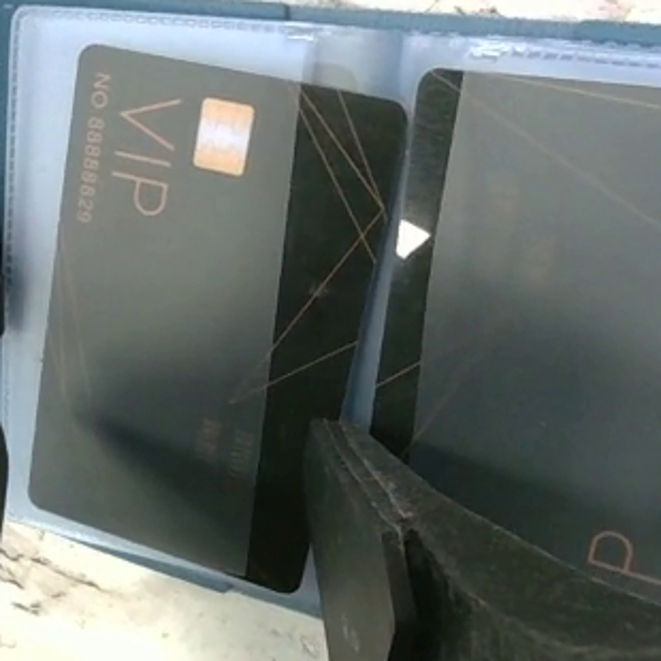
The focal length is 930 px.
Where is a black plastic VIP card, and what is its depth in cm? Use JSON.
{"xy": [229, 182], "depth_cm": 14.9}
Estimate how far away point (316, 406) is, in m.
0.151
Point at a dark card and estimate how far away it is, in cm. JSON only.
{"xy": [623, 212], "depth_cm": 12.6}
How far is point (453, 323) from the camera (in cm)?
13.9
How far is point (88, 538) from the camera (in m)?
0.183
